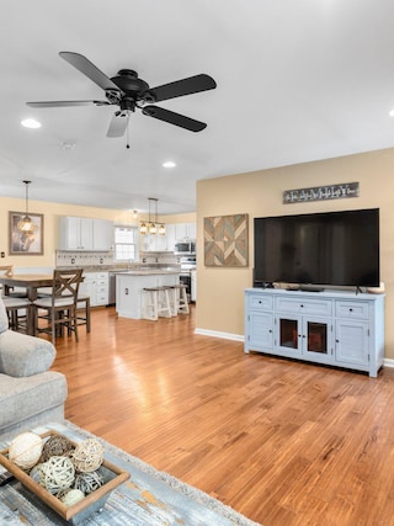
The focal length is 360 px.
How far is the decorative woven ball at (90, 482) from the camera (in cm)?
111.2
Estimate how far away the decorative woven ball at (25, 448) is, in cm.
121.0
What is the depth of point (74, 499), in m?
1.053
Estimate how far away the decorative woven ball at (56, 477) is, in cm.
109.7
